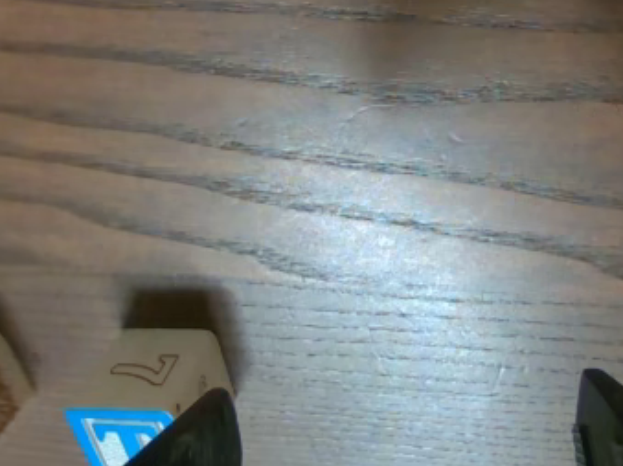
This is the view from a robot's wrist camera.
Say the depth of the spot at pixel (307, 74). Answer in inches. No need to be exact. 5
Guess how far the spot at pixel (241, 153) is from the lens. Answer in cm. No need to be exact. 15
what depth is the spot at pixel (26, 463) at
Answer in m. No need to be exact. 0.24
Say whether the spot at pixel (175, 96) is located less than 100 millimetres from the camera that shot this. no
